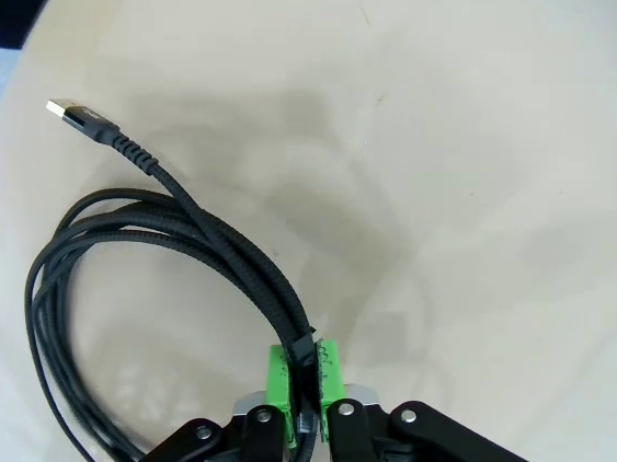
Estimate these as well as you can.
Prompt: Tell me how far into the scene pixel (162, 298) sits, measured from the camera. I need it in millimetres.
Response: 169

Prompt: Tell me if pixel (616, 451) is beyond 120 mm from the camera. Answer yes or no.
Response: Yes

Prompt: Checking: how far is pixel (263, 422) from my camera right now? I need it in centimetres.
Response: 9.5

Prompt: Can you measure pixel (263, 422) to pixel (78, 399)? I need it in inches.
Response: 5.8

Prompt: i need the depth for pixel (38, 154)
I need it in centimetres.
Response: 14.9

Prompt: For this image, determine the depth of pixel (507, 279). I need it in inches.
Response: 6.7

